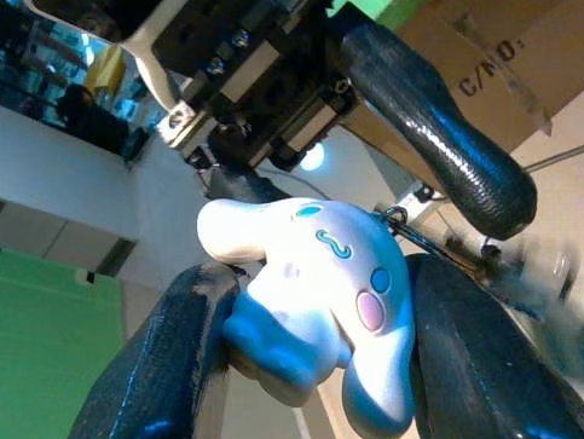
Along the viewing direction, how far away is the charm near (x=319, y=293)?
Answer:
0.084 m.
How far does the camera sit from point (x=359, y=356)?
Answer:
0.081 m.
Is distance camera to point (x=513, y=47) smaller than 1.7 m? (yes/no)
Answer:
Yes.
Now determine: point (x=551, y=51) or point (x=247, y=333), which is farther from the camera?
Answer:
Point (x=551, y=51).
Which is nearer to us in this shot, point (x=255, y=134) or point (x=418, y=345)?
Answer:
Point (x=418, y=345).
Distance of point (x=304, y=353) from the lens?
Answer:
0.081 m.
